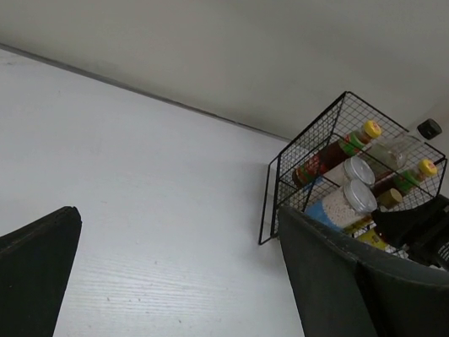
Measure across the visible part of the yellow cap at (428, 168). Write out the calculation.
Actual size ~ 3.5 cm
Edges: (421, 161), (435, 175)
Apparent size = sqrt((435 - 421)**2 + (175 - 161)**2) = 20 px
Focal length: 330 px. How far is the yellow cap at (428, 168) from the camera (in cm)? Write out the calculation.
Distance = focal length * actual size / apparent size = 330 * 3.5 / 20 = 57.8 cm
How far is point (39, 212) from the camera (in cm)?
45.4
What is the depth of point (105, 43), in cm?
61.4
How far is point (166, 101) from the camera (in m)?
0.71
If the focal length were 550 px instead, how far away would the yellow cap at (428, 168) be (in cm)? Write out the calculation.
Distance = focal length * actual size / apparent size = 550 * 3.5 / 20 = 96.2 cm
